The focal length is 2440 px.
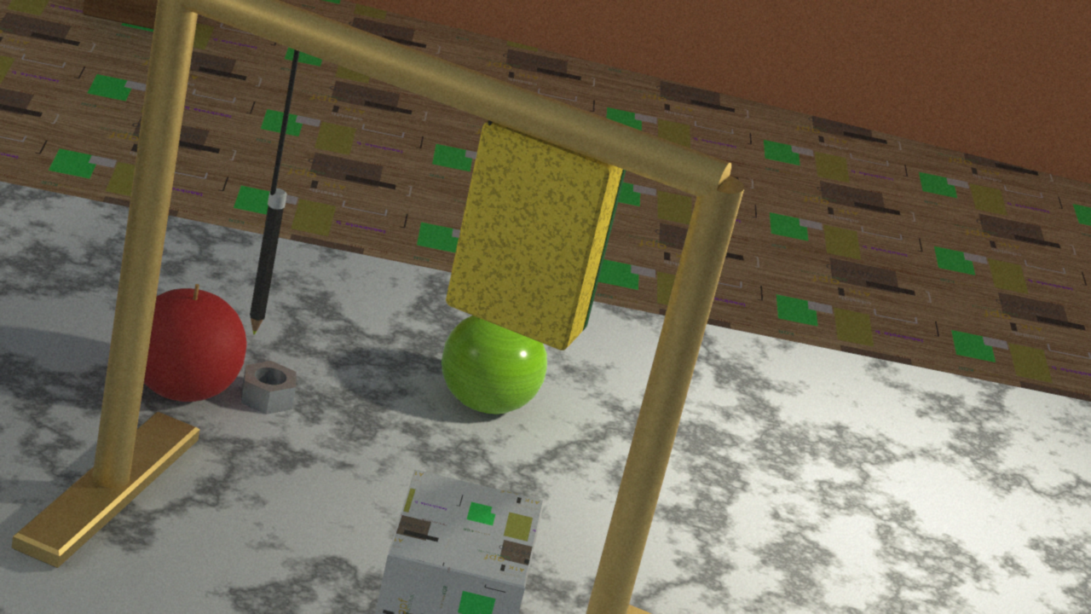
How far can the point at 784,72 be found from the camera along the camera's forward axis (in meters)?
4.029

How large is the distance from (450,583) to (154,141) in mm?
325

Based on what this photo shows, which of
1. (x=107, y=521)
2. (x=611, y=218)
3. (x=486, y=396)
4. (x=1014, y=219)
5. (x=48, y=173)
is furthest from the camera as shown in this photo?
(x=1014, y=219)

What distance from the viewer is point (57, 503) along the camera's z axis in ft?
4.540

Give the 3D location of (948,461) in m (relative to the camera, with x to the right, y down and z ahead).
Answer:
(0.272, 0.105, 1.650)

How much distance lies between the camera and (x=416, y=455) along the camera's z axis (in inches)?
59.96

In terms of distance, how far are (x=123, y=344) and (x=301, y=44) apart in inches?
8.82

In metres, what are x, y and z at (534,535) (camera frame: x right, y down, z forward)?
(-0.005, 0.107, 1.149)

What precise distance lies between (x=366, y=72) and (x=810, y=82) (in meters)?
2.857

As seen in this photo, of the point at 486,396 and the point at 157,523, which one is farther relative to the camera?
the point at 486,396

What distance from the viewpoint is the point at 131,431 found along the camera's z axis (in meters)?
1.392

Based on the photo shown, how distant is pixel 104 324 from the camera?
1580mm

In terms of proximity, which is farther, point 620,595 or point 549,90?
point 549,90

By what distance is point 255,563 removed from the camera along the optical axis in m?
1.394

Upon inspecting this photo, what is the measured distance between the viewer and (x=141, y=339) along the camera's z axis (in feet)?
4.462

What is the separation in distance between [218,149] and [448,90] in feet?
7.671

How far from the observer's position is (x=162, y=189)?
131.4 cm
